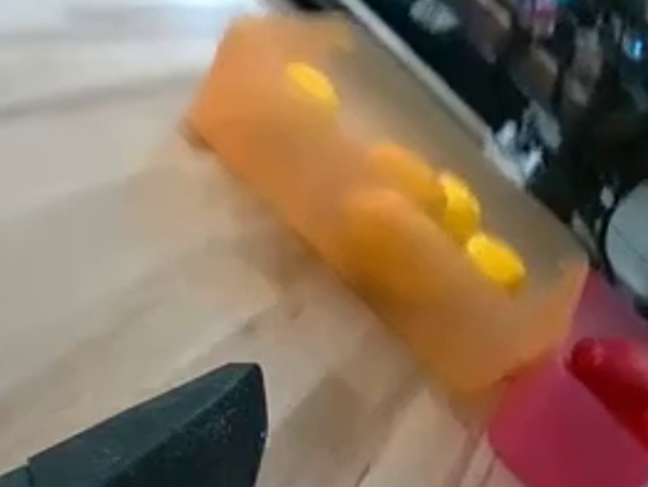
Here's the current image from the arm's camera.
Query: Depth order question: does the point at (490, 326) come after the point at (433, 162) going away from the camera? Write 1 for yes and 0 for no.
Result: 0
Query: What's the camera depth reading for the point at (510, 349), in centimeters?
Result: The camera is separated from the point at (510, 349) by 43.8 cm.
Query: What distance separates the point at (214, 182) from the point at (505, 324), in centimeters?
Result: The 3D distance between the point at (214, 182) and the point at (505, 324) comes to 17.7 cm.
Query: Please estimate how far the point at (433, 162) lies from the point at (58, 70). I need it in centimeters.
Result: distance from the point at (433, 162) to the point at (58, 70) is roughly 27.5 cm
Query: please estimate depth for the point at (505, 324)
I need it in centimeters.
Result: In camera coordinates, the point at (505, 324) has a depth of 43.5 cm.
